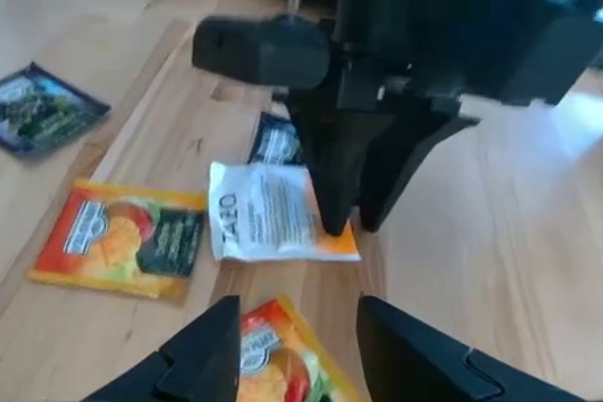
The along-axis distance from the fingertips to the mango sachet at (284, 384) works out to 5.8 cm.
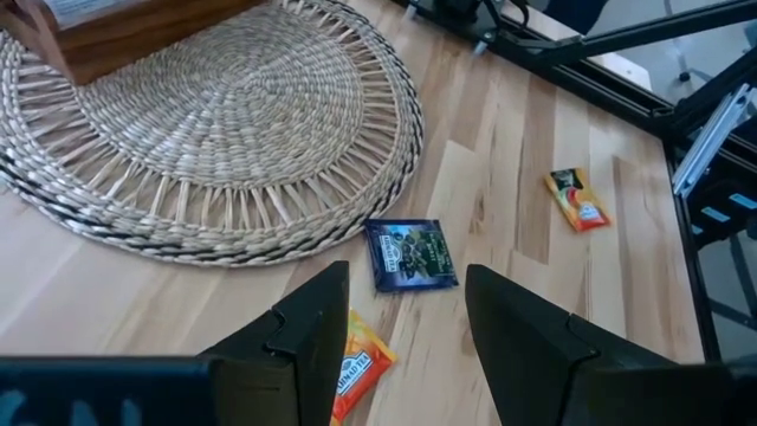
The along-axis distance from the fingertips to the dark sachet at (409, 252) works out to 20.0 cm.
